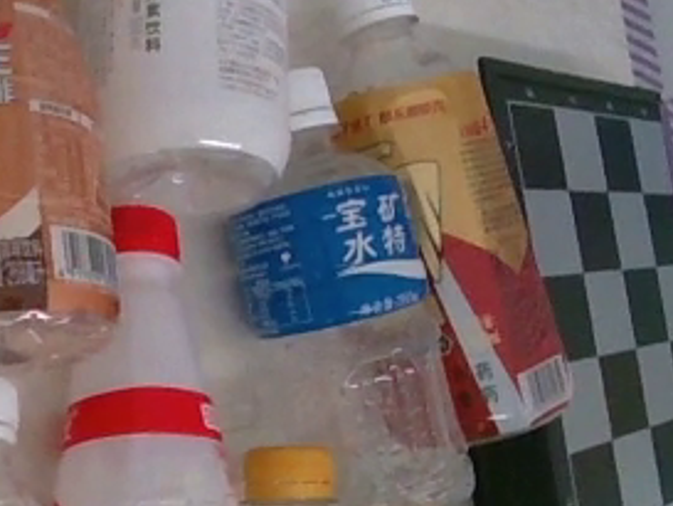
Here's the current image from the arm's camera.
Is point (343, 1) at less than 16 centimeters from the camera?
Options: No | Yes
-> No
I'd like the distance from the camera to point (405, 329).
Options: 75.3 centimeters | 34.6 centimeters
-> 34.6 centimeters
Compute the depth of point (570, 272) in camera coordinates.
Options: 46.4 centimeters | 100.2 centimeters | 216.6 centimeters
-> 46.4 centimeters
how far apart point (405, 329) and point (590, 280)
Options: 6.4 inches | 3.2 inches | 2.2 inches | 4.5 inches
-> 6.4 inches
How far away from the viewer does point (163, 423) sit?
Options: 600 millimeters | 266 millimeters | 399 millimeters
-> 266 millimeters
